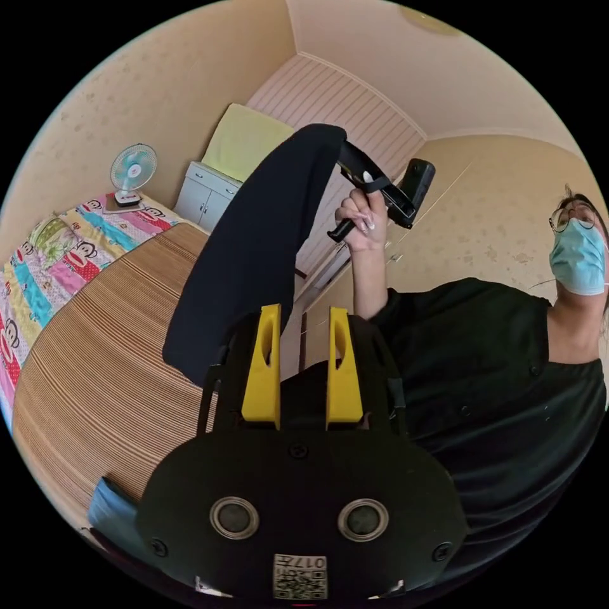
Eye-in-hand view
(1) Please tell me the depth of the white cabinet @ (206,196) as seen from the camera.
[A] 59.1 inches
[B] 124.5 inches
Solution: [A] 59.1 inches
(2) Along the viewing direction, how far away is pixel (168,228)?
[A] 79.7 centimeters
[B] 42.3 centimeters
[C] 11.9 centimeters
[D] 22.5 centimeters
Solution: [A] 79.7 centimeters
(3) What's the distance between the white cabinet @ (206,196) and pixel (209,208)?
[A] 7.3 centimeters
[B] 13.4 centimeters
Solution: [B] 13.4 centimeters
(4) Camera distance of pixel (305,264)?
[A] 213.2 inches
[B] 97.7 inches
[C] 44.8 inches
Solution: [B] 97.7 inches
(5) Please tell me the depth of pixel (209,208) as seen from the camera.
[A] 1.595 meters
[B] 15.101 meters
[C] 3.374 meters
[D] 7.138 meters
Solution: [A] 1.595 meters
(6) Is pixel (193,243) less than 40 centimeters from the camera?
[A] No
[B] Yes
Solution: [A] No
